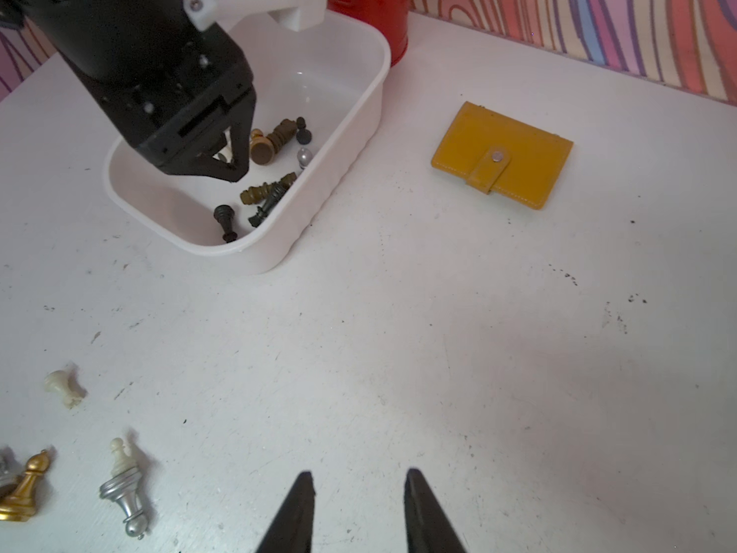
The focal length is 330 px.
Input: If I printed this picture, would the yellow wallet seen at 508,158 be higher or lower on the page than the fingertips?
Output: higher
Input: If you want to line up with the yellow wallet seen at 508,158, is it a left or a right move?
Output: right
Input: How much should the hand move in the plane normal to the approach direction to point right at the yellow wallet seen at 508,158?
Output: 128 millimetres to the right, then 58 millimetres up
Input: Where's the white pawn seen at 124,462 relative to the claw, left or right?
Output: left
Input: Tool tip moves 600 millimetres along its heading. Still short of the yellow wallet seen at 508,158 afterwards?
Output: no
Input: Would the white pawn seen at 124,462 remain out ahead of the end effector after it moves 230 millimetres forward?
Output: no
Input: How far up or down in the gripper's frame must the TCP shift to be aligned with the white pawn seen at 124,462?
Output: 117 millimetres down
